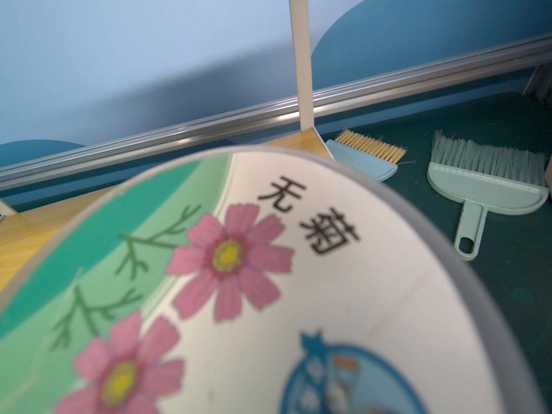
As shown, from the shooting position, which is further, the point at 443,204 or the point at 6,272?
the point at 443,204

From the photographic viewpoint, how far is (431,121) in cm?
46.5

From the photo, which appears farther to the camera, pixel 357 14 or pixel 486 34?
pixel 486 34

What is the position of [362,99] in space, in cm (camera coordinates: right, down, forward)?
(13.2, -15.8, 41.1)

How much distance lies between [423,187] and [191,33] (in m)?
0.387

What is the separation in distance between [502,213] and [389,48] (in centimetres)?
25.9

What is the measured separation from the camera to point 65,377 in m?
0.057

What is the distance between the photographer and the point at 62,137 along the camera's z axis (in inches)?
16.00

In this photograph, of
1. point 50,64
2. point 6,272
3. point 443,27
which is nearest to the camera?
point 6,272

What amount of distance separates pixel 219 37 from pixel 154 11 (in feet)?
0.303

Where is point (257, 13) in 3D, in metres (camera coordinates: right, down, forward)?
(-0.027, -0.251, 0.341)

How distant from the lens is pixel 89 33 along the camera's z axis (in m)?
0.320

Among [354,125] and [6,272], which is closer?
[6,272]

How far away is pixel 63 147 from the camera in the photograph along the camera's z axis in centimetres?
41.7

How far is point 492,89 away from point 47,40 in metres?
0.723

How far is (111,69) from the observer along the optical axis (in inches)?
13.89

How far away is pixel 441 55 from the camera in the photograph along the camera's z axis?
415mm

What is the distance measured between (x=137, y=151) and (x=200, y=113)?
127 mm

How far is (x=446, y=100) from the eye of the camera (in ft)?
1.575

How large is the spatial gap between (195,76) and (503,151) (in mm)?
457

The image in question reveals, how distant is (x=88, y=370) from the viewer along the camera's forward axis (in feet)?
0.186

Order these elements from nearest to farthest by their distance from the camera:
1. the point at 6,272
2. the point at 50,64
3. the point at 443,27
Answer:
the point at 6,272 → the point at 50,64 → the point at 443,27

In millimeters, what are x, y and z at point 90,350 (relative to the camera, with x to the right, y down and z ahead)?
(-49, 35, 60)
